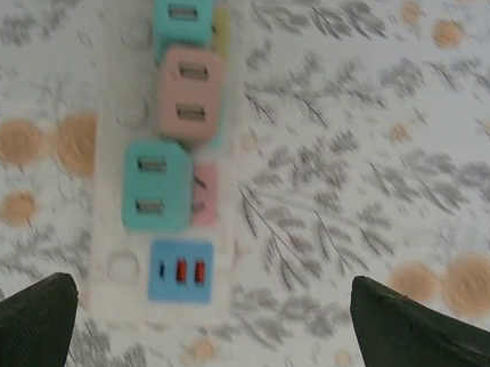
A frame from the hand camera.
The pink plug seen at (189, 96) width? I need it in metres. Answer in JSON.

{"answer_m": 0.028}

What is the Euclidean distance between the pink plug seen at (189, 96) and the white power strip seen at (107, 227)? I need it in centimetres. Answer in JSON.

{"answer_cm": 8.7}

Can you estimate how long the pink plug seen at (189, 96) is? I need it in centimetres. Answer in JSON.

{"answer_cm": 4.1}

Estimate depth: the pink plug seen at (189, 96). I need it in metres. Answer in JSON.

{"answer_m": 0.195}

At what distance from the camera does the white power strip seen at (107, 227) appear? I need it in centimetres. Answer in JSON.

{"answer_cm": 24.1}

